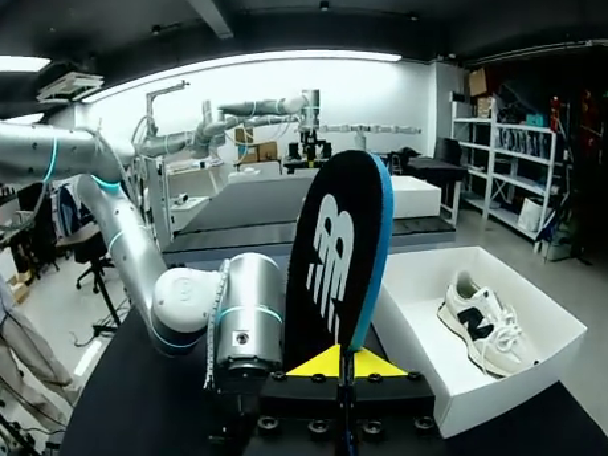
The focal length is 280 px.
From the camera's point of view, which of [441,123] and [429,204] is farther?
[441,123]

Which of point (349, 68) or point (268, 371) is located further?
point (349, 68)

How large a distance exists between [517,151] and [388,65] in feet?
8.48

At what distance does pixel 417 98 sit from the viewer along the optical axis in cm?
412.3

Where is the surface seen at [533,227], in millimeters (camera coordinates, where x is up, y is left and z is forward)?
(49, -2625, 2421)

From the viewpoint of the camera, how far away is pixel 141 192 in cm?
172.0

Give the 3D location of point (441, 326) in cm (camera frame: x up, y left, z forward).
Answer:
(-22.1, -30.2, 53.7)

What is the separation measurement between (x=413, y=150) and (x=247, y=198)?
3237 mm

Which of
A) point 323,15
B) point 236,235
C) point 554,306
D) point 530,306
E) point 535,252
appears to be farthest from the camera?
point 323,15

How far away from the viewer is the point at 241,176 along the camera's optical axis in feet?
12.71

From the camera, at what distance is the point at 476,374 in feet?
1.28

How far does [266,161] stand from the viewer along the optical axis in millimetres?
4267

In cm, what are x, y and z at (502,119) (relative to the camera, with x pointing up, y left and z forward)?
(147.9, -250.5, 274.5)

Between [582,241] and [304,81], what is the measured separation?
459.9 centimetres

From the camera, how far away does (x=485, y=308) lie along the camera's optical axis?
444mm

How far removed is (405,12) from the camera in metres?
3.33

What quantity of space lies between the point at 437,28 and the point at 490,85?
152.3 cm

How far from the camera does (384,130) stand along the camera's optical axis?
11.727 ft

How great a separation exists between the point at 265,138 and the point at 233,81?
3.772ft

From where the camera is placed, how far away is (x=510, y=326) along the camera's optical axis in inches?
15.33

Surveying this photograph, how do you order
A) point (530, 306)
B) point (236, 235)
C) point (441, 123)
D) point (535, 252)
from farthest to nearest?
point (441, 123), point (535, 252), point (236, 235), point (530, 306)

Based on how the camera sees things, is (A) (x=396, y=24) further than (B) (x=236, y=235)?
Yes

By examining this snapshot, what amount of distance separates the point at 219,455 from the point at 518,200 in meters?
4.32
